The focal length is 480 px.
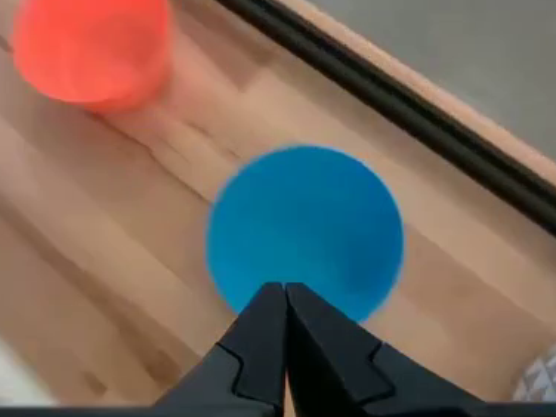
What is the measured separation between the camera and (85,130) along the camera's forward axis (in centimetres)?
36.9

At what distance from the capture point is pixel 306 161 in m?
0.309

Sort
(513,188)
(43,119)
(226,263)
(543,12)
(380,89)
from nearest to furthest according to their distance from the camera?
(226,263)
(513,188)
(380,89)
(43,119)
(543,12)

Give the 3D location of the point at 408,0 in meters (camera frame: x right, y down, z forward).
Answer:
(0.350, -0.558, 1.337)

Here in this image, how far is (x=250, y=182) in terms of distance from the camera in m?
0.312

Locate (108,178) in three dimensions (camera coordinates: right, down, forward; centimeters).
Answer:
(-12.8, -2.3, 35.7)

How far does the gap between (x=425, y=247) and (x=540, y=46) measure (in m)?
1.192

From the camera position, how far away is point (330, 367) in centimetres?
7.0

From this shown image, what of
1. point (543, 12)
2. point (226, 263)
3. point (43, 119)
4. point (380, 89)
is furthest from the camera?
point (543, 12)

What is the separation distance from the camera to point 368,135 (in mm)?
352

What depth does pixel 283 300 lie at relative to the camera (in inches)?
3.73

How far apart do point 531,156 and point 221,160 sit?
0.697 feet

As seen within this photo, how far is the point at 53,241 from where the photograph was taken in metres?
0.348

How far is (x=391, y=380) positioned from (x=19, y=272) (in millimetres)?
347

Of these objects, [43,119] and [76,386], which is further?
[43,119]

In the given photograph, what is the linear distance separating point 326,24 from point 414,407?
34.6 cm

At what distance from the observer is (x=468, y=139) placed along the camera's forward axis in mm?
330

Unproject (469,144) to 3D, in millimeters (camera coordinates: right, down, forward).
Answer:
(127, -43, 331)

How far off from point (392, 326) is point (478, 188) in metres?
0.111

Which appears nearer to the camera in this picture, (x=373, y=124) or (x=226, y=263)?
(x=226, y=263)

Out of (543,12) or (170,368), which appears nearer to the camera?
(170,368)

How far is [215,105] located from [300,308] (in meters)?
0.297

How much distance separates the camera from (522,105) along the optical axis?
4.082ft
